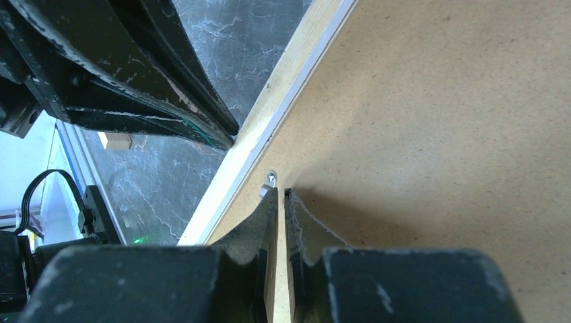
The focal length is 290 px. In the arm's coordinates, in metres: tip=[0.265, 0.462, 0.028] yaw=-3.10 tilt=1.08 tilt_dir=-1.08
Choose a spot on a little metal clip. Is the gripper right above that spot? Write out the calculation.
Little metal clip: at (271, 178)
Where the gripper would land: (289, 194)
Error right in the picture ≈ -0.014 m
Error up in the picture ≈ 0.009 m
Picture right, in the arm's axes = (cos(yaw), sin(yaw)) = (cos(-3.10), sin(-3.10)) = (-0.999, -0.042)
Picture up, in the arm's axes = (-sin(yaw), cos(yaw)) = (0.042, -0.999)
Move = error right · picture right + error up · picture up = -0.014 · (-0.999, -0.042) + 0.009 · (0.042, -0.999) = (0.014, -0.008) m
Target = tip + move = (0.265, 0.462) + (0.014, -0.008) = (0.279, 0.454) m
Distance to move = √(0.014² + (-0.008)²) = 0.016 m
Lined up (within 0.02 m)? 0.016 < 0.02, so yes
